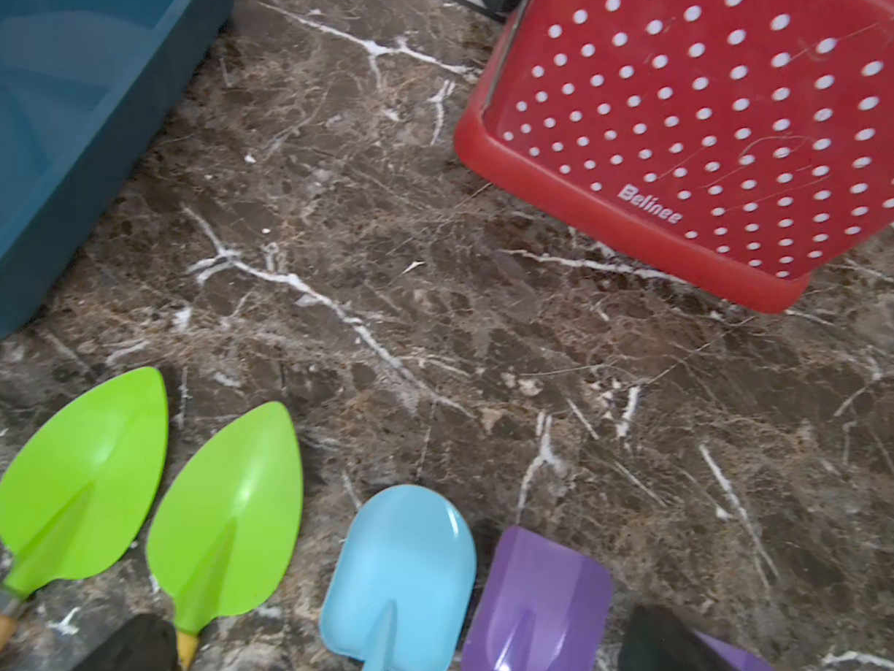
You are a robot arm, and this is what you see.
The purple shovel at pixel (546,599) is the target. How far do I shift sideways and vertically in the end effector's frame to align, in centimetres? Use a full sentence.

The alignment correction needed for the purple shovel at pixel (546,599) in the gripper's own frame is 7.6 cm right and 13.7 cm down.

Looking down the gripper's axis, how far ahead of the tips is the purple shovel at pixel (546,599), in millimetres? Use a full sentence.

The approach-axis offset between the TCP and the purple shovel at pixel (546,599) is 117 mm.

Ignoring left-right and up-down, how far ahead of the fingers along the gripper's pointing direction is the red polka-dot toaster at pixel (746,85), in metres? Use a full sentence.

The approach-axis offset between the TCP and the red polka-dot toaster at pixel (746,85) is 0.226 m.

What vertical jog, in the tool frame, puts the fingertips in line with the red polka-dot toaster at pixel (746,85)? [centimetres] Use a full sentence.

In the gripper's own frame, the vertical correction needed to align with the red polka-dot toaster at pixel (746,85) is 9.1 cm up.

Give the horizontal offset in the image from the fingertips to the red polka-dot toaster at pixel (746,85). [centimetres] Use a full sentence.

The left/right displacement of the red polka-dot toaster at pixel (746,85) relative to the tool tip is 17.8 cm right.

